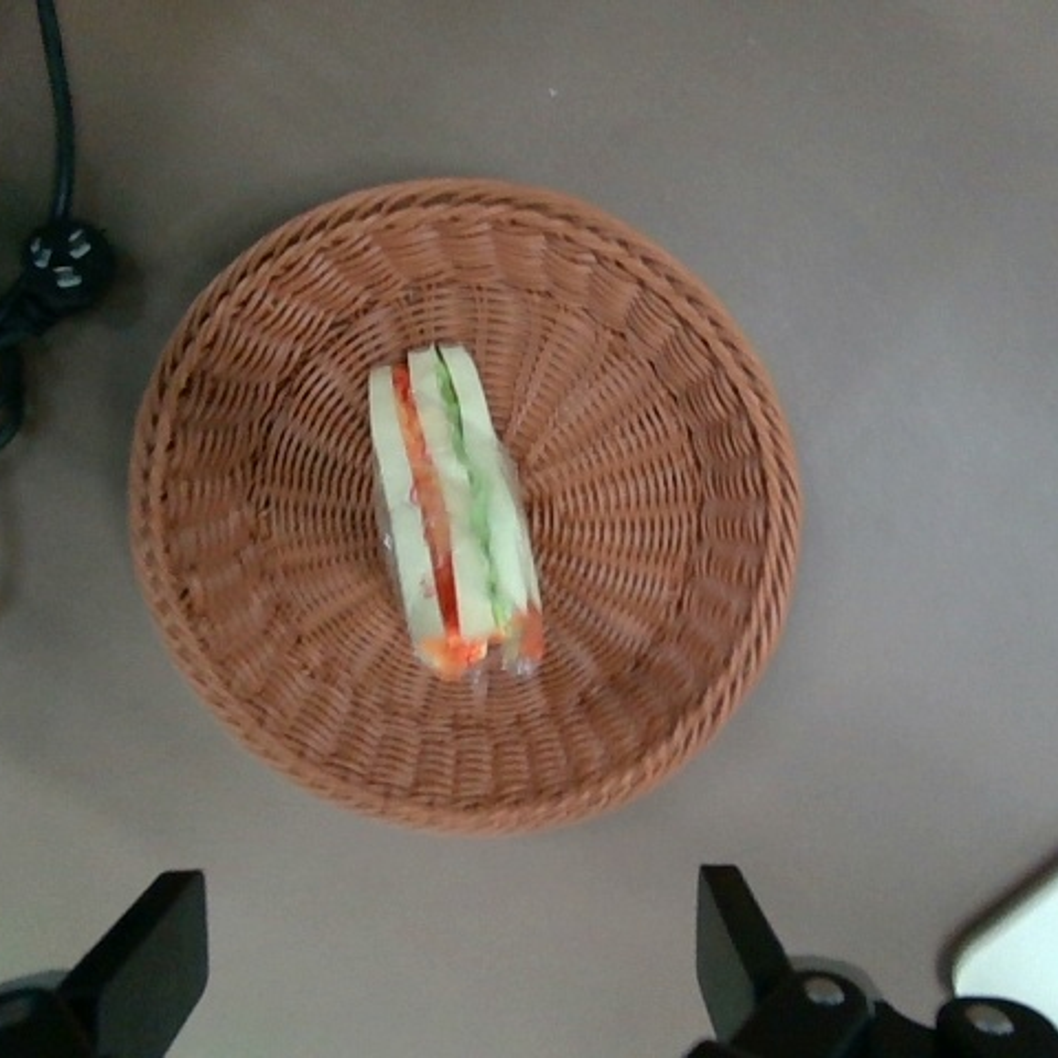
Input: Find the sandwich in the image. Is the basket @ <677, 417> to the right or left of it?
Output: Right.
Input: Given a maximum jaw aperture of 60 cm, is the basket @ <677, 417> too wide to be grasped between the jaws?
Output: No.
